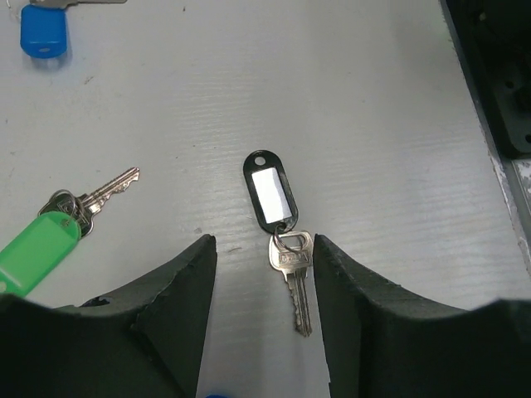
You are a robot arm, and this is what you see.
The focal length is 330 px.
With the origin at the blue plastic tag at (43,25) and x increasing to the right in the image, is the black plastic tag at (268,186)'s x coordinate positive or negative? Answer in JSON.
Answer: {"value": "positive"}
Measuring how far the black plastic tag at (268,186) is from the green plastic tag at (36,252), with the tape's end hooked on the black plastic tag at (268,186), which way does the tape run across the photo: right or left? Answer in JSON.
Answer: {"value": "left"}
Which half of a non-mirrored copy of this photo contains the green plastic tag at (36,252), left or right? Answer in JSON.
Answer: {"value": "left"}
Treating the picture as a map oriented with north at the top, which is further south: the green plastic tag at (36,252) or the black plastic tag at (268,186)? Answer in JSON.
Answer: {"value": "the green plastic tag"}
